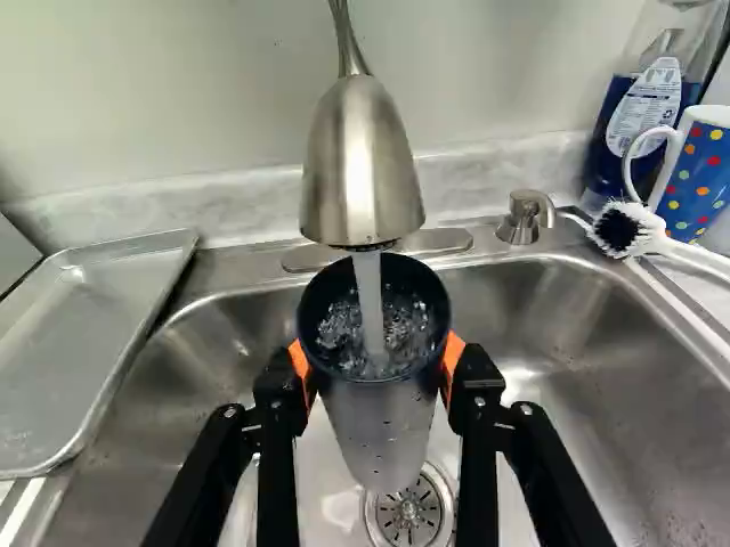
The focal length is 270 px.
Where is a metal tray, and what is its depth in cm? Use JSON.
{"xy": [74, 321], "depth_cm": 32.6}
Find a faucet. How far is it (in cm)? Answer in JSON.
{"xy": [530, 207], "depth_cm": 32.8}
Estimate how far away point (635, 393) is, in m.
0.299
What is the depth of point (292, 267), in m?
0.362
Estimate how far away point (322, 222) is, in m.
0.102
